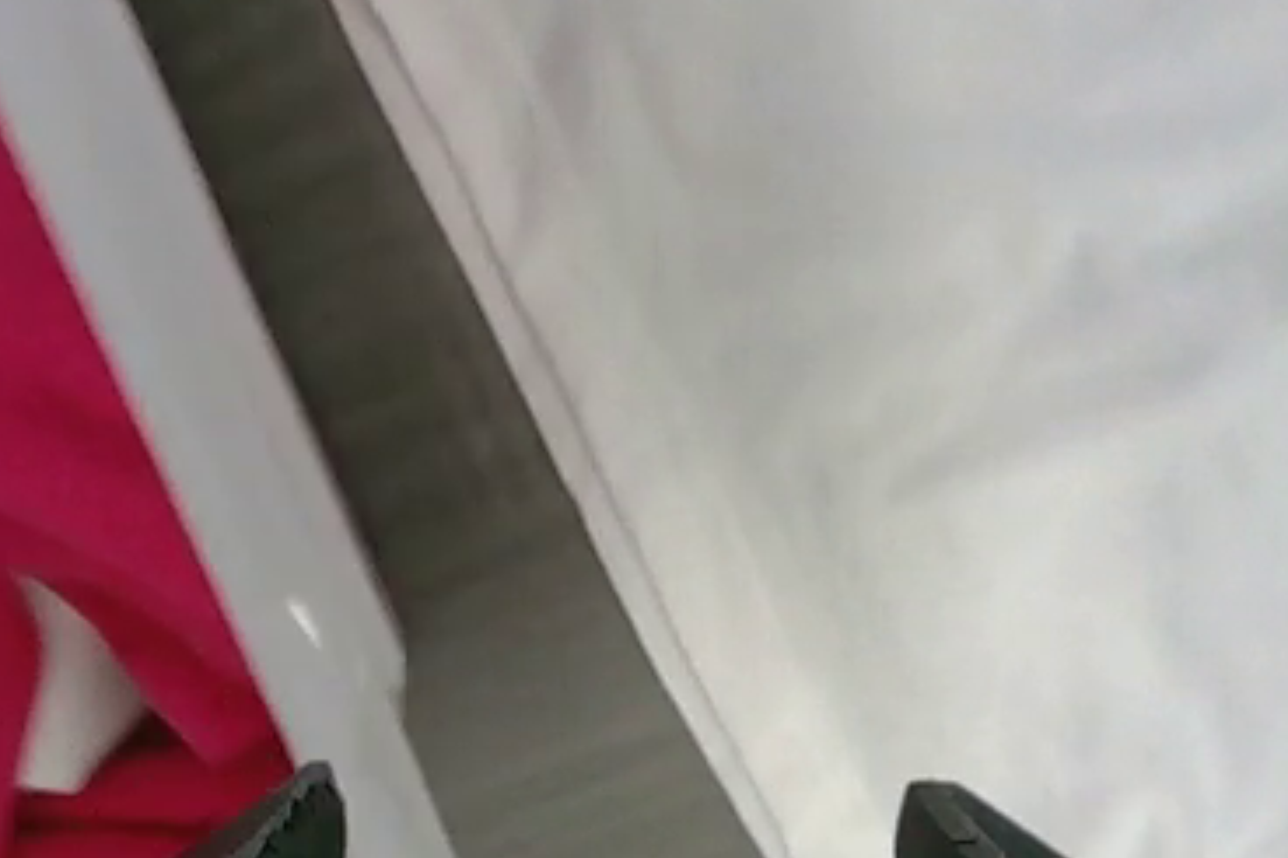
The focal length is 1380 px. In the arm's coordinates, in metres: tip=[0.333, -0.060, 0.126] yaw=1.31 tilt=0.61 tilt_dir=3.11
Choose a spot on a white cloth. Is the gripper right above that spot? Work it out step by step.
White cloth: pixel (1121, 267)
Spot straight below the gripper: (729, 564)
Offset right in the picture ≈ 0.063 m
Offset up in the picture ≈ 0.053 m
Picture right, in the arm's axes = (cos(yaw), sin(yaw)) = (cos(1.31), sin(1.31)) = (0.258, 0.966)
Picture up, in the arm's axes = (-sin(yaw), cos(yaw)) = (-0.966, 0.258)
Move = offset right · picture right + offset up · picture up = 0.063 · (0.258, 0.966) + 0.053 · (-0.966, 0.258) = (-0.035, 0.075) m
Target = tip + move = (0.333, -0.060) + (-0.035, 0.075) = (0.298, 0.015) m
Length of the move = √((-0.035)² + 0.075²) = 0.083 m
Lined up (within 0.02 m)? 0.083 ≥ 0.02, so no
